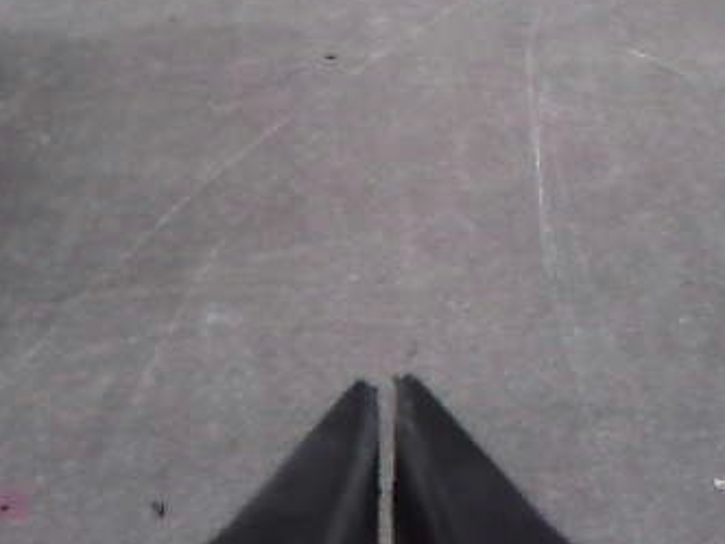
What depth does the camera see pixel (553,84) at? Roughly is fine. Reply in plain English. Estimated at 44 cm.
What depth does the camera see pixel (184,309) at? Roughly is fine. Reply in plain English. Estimated at 31 cm.
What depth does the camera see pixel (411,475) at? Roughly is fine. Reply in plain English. Estimated at 10 cm.
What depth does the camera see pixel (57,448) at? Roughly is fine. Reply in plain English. Estimated at 27 cm.
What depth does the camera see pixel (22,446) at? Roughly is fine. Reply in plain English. Estimated at 27 cm.
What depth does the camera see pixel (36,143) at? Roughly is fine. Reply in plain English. Estimated at 38 cm.
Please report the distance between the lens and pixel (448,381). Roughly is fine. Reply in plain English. It's about 29 cm away.
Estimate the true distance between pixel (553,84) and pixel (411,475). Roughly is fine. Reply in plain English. Roughly 37 cm in a straight line.
